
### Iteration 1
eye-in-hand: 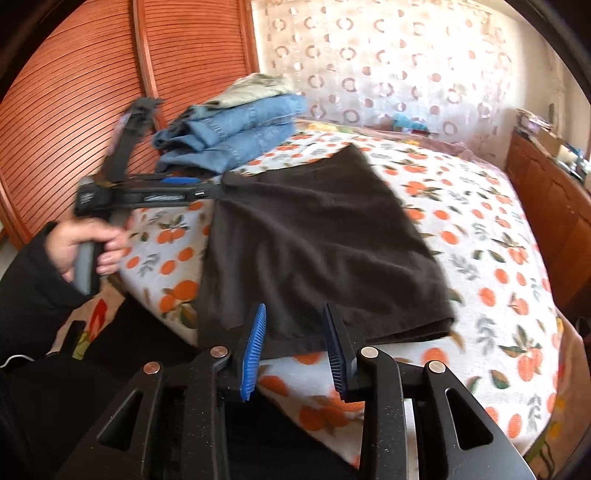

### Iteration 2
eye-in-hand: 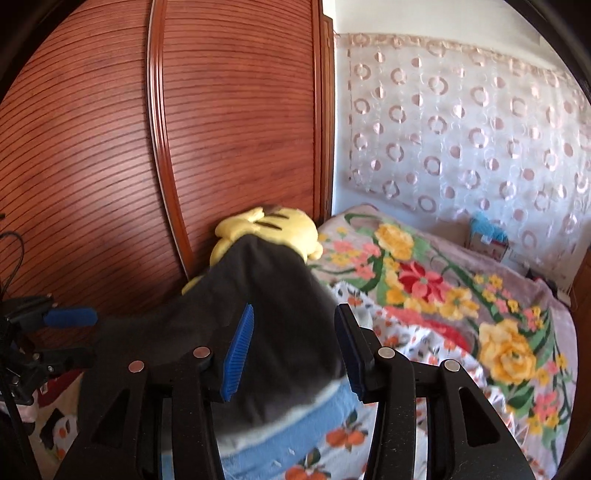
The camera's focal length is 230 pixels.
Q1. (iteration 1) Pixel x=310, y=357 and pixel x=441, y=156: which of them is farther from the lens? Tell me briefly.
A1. pixel x=441, y=156

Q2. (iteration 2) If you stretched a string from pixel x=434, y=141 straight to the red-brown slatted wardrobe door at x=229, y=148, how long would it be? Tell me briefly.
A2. It comes to 44 in.

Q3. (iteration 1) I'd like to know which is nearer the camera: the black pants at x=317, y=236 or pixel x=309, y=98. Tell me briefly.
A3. Looks like the black pants at x=317, y=236.

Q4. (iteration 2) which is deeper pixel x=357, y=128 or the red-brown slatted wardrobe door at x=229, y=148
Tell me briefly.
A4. It would be pixel x=357, y=128.

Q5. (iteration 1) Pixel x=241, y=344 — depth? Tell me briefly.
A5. 3 in.

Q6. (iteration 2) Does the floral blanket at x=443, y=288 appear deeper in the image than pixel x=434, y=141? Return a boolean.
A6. False

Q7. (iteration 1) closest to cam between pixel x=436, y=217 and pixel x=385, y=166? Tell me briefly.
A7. Pixel x=436, y=217, by the look of it.

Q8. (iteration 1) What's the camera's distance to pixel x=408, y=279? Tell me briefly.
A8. The depth is 6 in.

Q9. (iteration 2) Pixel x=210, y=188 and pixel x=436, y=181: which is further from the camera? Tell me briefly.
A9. That would be pixel x=436, y=181.

